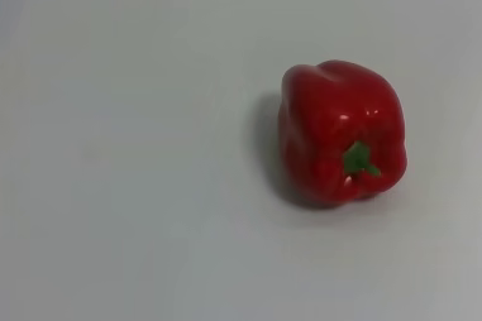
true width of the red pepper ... 7.1cm.
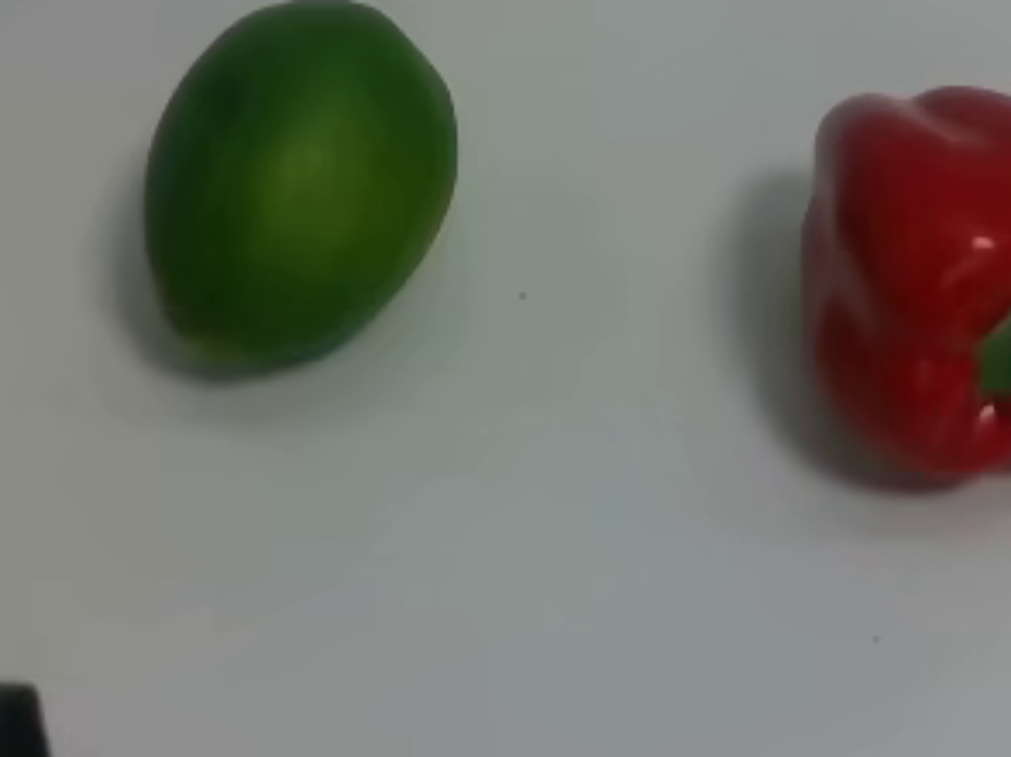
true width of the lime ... 6.4cm.
